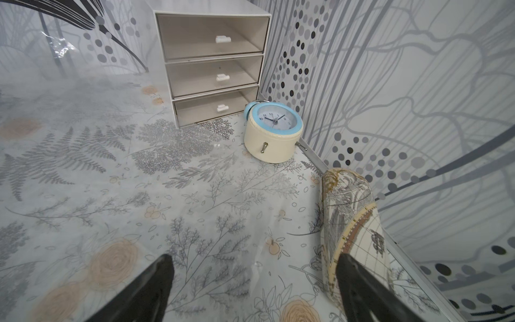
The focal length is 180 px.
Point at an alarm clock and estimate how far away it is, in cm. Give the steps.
Pixel: (274, 123)
Edges: (273, 102), (273, 163)
Apparent size = 163 - 102 = 61 px
Physical size ≈ 9.2 cm
Distance = focal length · physical size / apparent size = 180 · 9.2 / 61 = 27.1 cm
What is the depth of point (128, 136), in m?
0.268
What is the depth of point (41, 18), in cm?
29.5
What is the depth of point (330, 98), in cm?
32.6
